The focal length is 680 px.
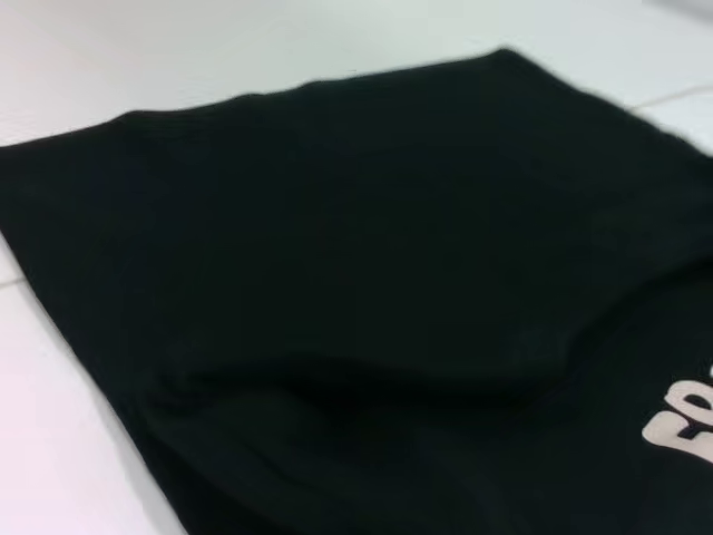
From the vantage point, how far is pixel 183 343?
1.066 feet

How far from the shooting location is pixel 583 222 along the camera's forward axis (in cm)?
44.8

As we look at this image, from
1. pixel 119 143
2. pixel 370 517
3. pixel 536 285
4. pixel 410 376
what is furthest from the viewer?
pixel 119 143

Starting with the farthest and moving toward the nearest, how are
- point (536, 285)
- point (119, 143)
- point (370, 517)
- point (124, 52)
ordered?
point (124, 52) > point (119, 143) > point (536, 285) > point (370, 517)

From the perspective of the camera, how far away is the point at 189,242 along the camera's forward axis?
0.39 metres

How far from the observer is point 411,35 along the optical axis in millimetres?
709

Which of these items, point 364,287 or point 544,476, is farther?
point 364,287

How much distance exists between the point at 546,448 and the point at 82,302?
234 mm

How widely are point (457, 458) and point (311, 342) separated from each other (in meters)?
0.09

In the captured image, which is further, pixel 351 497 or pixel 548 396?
pixel 548 396

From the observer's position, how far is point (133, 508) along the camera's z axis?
258 mm

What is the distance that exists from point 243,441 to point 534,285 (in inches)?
7.60

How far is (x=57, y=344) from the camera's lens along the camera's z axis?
1.055ft

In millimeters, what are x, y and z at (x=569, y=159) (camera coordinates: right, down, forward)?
(166, -84, 512)

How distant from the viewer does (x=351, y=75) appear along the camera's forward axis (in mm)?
607

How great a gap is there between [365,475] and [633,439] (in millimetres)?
127

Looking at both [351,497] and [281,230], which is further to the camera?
[281,230]

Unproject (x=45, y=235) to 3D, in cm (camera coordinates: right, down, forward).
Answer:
(-16.9, -2.0, 38.2)

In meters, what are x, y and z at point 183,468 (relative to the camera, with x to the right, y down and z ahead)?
(-0.066, 0.079, 0.274)

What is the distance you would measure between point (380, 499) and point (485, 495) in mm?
44

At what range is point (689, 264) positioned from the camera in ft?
1.38

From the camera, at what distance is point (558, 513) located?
10.98 inches

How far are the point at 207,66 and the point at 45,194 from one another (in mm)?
234
